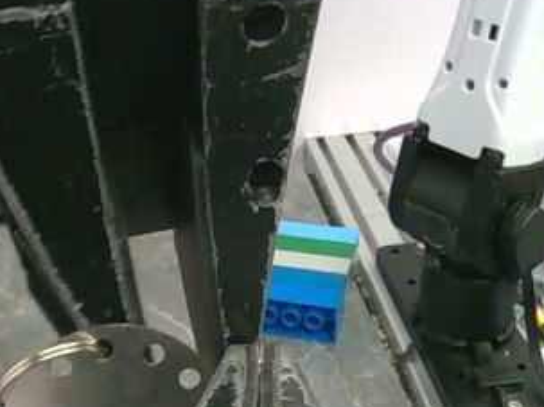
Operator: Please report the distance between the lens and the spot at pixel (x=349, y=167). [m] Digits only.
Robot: 0.739
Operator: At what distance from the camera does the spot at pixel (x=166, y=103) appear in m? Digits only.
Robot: 0.150
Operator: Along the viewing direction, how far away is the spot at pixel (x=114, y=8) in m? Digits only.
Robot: 0.133
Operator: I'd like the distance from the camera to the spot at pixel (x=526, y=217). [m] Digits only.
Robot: 0.433
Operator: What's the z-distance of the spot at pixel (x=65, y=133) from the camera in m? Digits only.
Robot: 0.132
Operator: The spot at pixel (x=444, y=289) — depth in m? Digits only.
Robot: 0.486
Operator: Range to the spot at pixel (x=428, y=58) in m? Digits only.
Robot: 0.771
